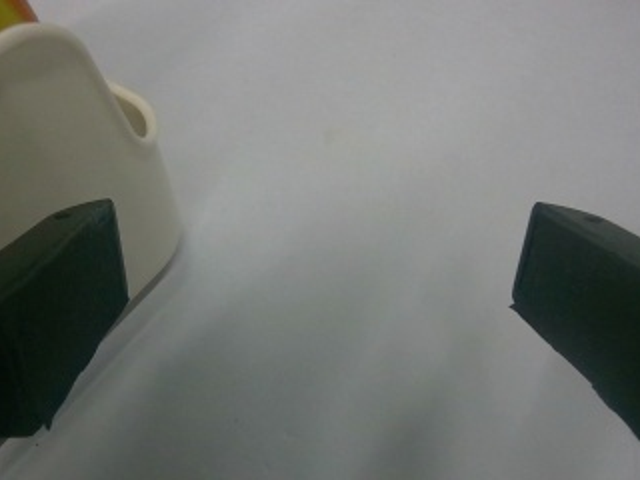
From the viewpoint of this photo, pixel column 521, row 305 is 9.2 cm away.
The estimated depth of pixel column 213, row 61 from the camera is 21.9 cm.
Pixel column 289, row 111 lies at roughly 19.5 cm from the camera.
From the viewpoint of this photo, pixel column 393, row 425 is 12.2 cm away.
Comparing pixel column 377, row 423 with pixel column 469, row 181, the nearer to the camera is pixel column 377, row 423.
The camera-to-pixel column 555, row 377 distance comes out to 12.9 cm.
